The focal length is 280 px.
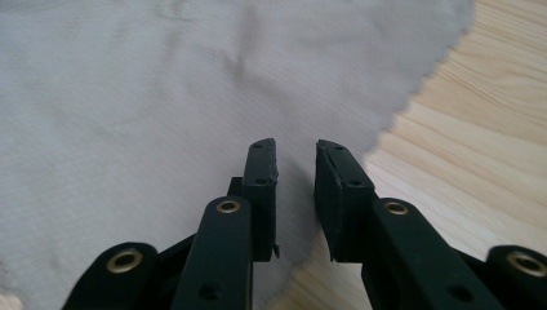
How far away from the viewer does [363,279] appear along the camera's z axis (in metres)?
0.075

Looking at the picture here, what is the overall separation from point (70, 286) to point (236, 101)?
3.72 inches

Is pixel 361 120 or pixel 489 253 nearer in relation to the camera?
pixel 489 253

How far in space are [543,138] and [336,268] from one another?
4.39 inches

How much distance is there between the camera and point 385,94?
0.436 ft

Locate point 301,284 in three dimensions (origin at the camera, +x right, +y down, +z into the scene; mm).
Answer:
(10, 45, 97)

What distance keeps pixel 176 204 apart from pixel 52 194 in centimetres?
5.0

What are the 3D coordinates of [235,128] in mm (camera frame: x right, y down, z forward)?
(-17, -12, 124)

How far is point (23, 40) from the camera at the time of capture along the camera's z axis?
14.4 centimetres

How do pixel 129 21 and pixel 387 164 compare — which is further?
pixel 129 21

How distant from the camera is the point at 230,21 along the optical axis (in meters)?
0.153

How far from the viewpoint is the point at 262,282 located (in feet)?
0.320

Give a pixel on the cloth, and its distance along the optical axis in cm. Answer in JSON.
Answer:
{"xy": [160, 97], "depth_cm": 13.0}

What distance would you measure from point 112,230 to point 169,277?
5.5 cm

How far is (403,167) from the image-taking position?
11.7 cm

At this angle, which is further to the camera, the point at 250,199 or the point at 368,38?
the point at 368,38

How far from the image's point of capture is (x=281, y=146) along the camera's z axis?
0.120 m

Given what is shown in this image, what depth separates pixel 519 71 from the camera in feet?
0.461
